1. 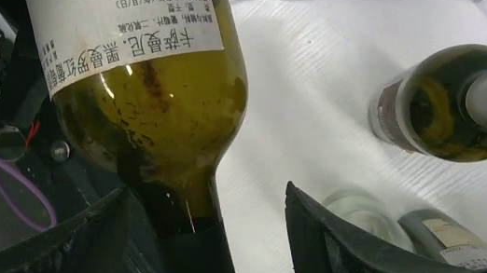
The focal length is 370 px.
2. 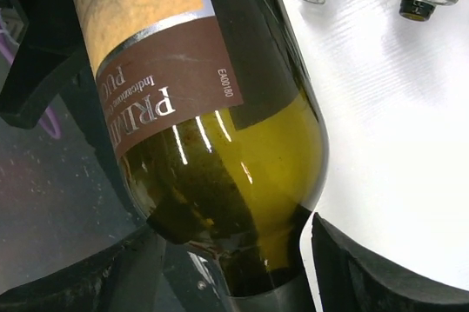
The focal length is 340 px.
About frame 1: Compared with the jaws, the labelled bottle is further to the right in the image.
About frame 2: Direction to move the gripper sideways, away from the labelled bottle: left.
